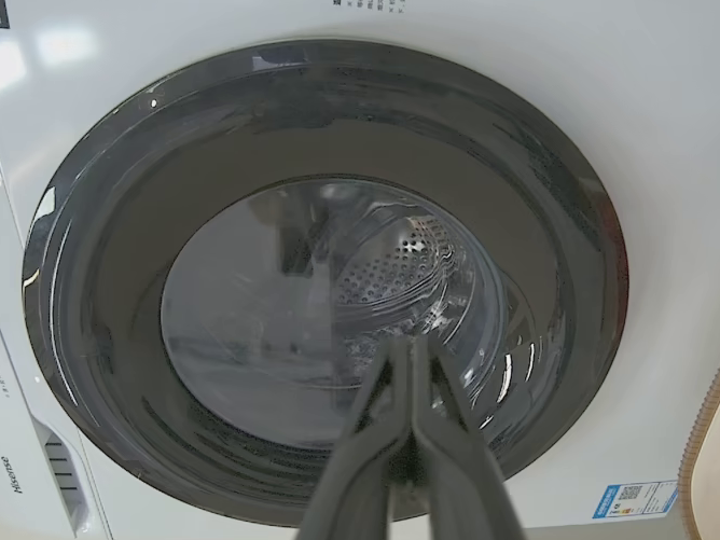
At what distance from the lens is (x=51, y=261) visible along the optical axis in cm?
39.3

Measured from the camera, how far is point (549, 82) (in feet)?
1.17

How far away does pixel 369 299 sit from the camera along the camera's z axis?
0.50 meters

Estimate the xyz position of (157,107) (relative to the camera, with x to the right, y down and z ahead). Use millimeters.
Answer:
(-123, -99, 331)

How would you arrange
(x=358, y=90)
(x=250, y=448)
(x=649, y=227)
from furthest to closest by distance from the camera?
(x=250, y=448), (x=649, y=227), (x=358, y=90)

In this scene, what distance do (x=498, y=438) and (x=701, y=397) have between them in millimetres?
228

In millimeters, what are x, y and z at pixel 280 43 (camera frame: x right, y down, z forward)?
(-46, -134, 315)

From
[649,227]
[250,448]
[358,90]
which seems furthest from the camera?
[250,448]

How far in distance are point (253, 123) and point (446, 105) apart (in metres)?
0.12

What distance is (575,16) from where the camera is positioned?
1.097 ft

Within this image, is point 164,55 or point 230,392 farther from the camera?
point 230,392

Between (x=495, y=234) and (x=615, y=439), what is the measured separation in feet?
1.07

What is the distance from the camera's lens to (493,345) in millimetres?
484

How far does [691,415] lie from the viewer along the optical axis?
547 mm

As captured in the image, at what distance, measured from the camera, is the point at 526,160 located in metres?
0.35

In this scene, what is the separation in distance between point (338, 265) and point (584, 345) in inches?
9.03

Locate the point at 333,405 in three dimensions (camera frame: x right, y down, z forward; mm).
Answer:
(-26, 143, 557)

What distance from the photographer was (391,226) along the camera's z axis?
450mm

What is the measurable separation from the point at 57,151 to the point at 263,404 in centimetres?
29.2

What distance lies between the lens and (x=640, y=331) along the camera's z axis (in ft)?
1.58

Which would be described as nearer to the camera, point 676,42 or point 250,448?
point 676,42

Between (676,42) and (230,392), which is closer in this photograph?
(676,42)

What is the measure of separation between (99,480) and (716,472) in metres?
0.62
